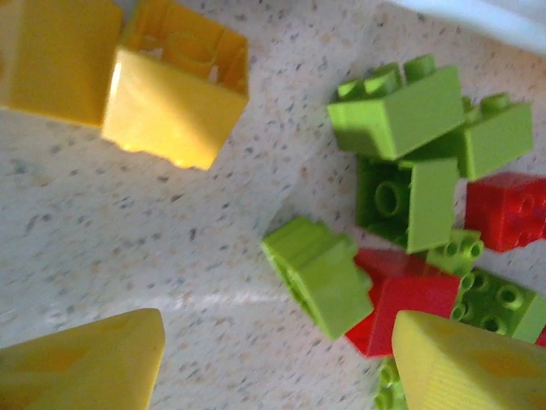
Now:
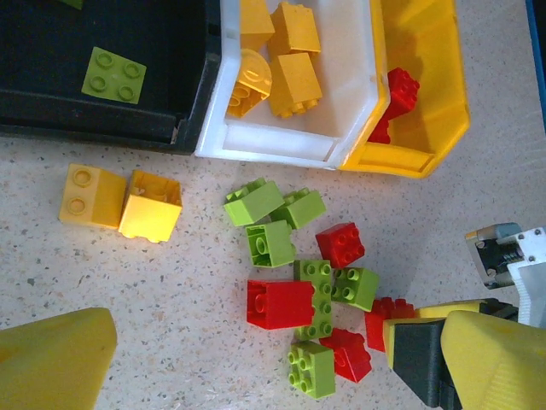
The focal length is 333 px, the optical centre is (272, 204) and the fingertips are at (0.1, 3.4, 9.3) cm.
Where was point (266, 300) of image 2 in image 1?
[376, 299]
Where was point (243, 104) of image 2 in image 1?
out of view
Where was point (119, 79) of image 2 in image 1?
out of view
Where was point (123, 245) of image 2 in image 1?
[119, 163]
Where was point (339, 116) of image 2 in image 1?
out of view
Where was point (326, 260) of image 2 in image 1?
[475, 231]
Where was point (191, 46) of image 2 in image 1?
out of view
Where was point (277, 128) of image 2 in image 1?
out of view
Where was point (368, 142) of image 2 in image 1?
out of view
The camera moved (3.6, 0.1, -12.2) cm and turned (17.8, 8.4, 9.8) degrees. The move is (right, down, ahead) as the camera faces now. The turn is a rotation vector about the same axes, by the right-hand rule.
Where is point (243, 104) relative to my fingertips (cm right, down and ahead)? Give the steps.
In image 1: out of view, so can't triangulate
Depth: about 24.9 cm
Right of the camera = (x - centre x) * depth / focal length = (243 - 272) * 24.9 / 333 = -2.2 cm
Down from the camera = (y - centre y) * depth / focal length = (104 - 204) * 24.9 / 333 = -7.5 cm
From the fingertips = (right, down, depth) - fingertips = (-2.2, -7.5, 24.9) - (0.1, 3.4, 9.3) = (-2.3, -10.9, 15.6) cm
Between the fingers? no
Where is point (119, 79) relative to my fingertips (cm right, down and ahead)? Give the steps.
In image 1: out of view, so can't triangulate
Depth: about 20.7 cm
Right of the camera: about -9.7 cm
Down from the camera: about -7.8 cm
From the fingertips = (right, down, depth) - fingertips = (-9.7, -7.8, 20.7) - (0.1, 3.4, 9.3) = (-9.8, -11.2, 11.4) cm
Between the fingers? no
